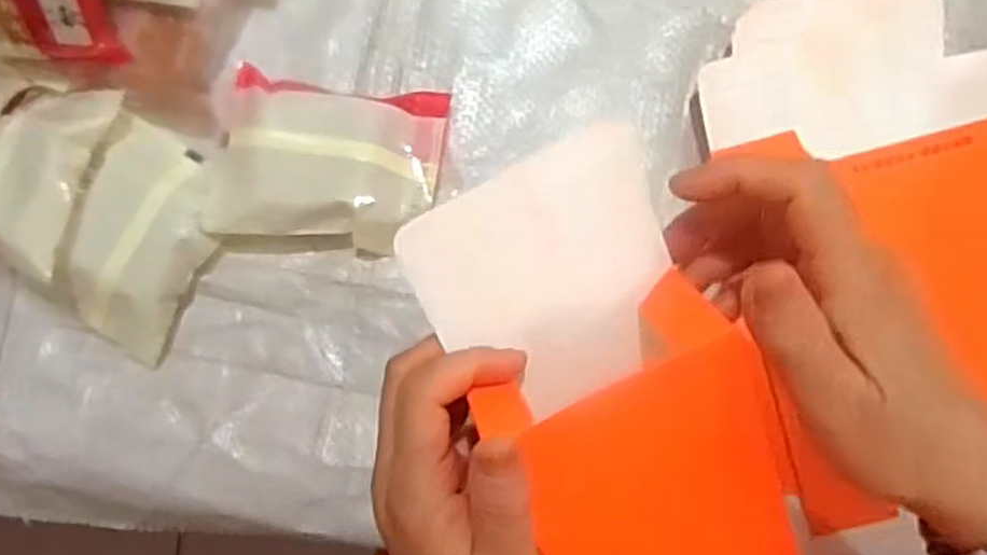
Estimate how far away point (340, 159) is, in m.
0.44
